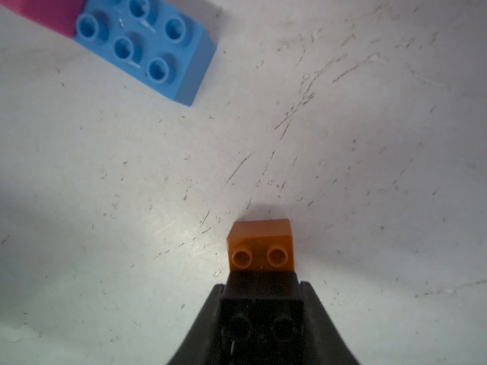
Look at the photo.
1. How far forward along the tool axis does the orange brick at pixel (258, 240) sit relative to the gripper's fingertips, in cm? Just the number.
1.1
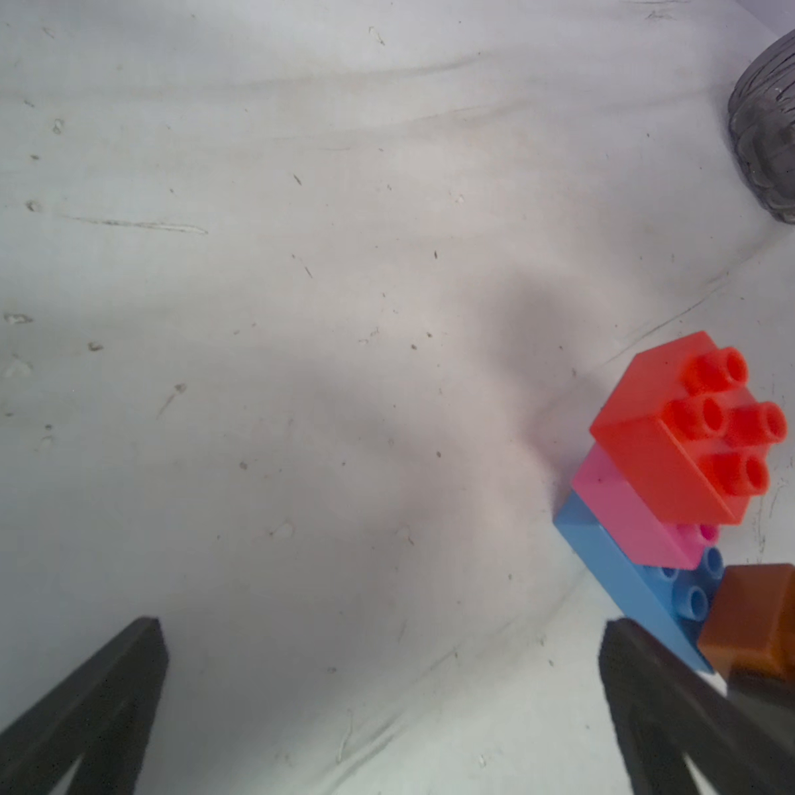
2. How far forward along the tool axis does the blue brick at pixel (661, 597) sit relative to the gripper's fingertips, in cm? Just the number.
3.2
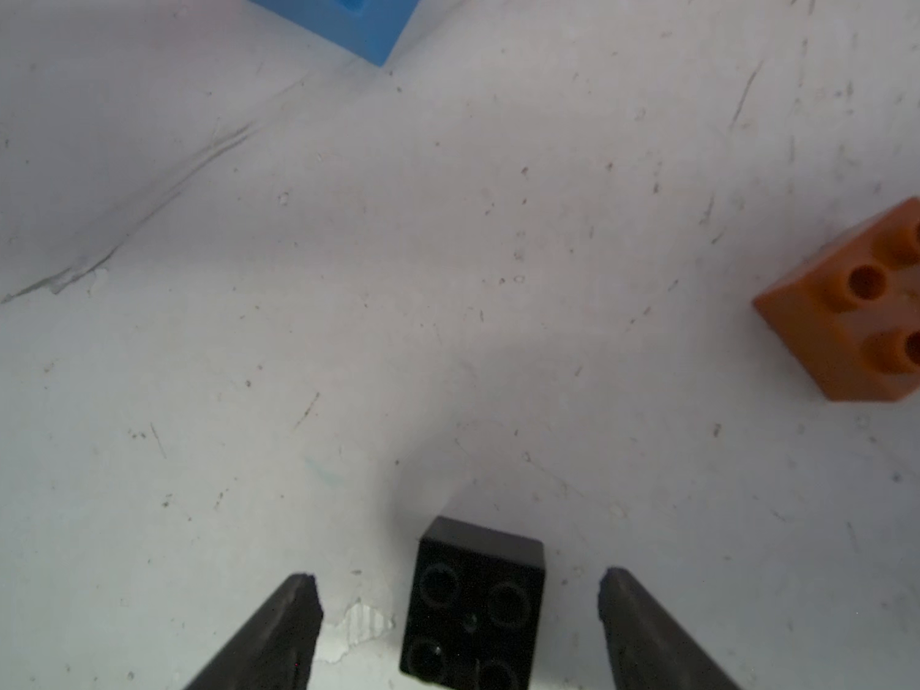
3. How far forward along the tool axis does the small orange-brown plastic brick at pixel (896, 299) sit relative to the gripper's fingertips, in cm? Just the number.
2.6
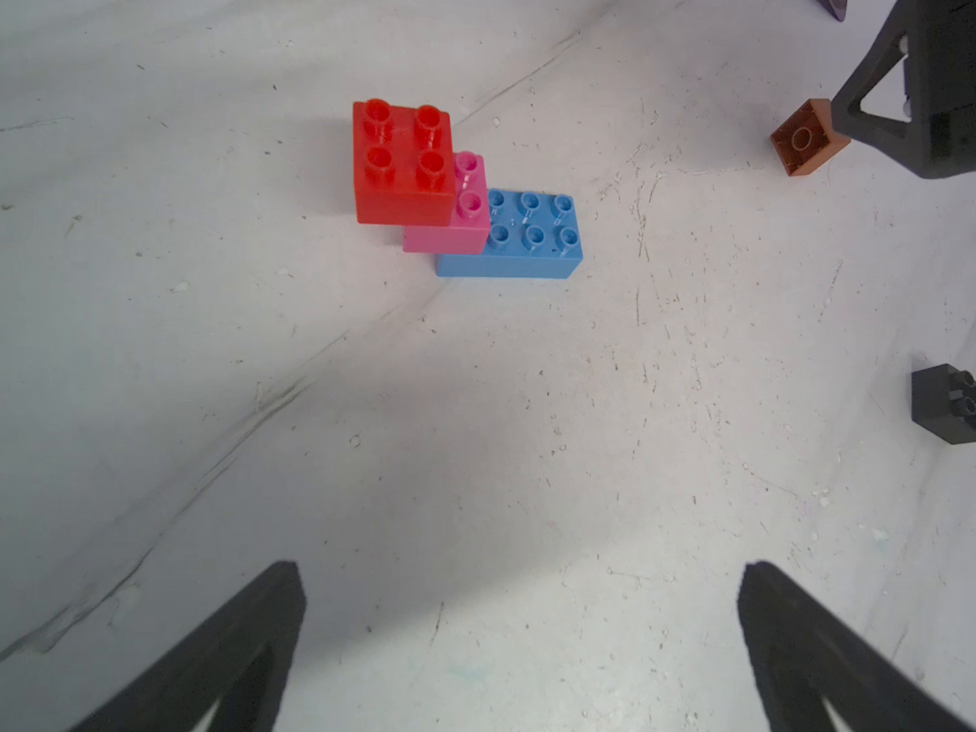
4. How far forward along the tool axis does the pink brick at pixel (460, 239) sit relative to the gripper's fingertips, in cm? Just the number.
10.7
